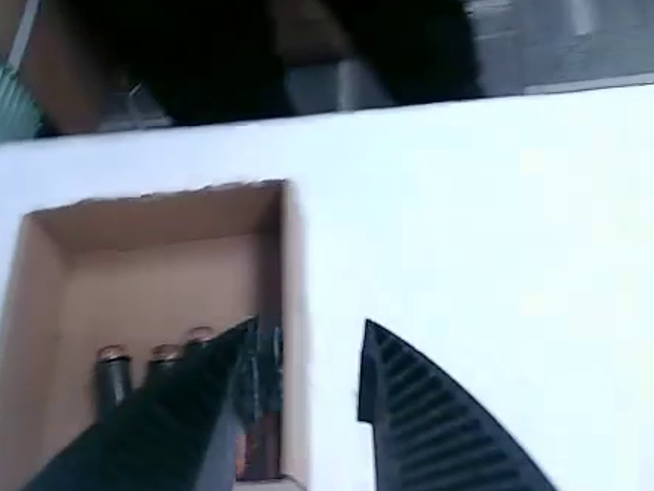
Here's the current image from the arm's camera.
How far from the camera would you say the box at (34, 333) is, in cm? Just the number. 36
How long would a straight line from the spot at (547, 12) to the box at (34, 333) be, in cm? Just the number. 117
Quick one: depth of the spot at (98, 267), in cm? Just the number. 40
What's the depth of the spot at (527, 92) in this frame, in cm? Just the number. 119
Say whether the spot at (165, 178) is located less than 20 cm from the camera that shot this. no
